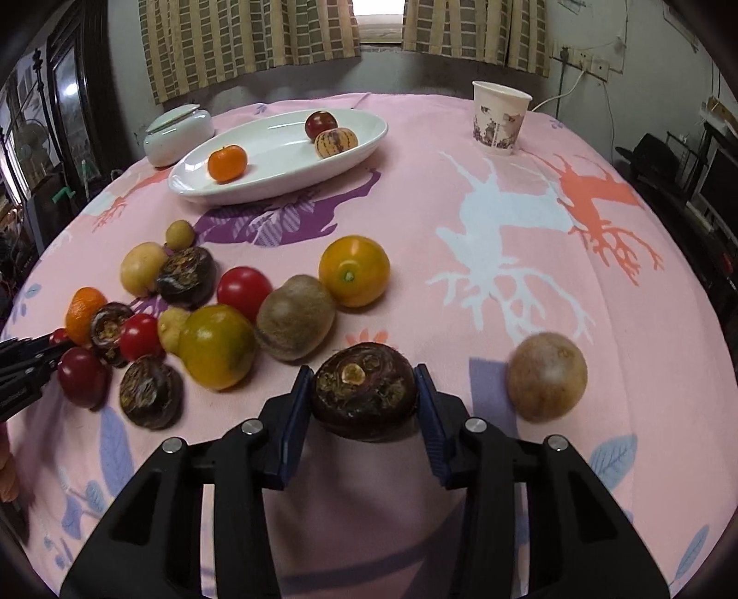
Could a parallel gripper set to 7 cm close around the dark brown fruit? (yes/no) yes
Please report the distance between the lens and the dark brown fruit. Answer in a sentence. The dark brown fruit sits about 9.7 cm away.
